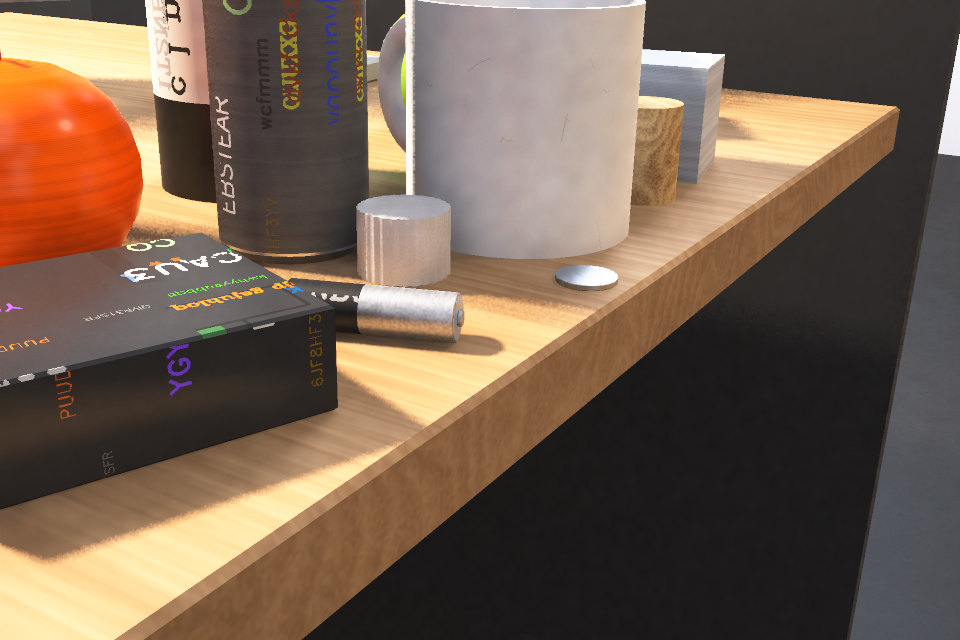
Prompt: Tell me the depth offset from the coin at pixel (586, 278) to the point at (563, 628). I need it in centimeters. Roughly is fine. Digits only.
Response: 77

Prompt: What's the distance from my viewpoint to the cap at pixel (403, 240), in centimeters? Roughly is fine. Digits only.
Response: 34

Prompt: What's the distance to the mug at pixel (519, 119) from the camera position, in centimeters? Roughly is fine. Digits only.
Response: 35

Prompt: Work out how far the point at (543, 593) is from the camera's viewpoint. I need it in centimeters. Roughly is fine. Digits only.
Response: 112

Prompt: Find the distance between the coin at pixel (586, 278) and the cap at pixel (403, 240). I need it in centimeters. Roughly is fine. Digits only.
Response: 6

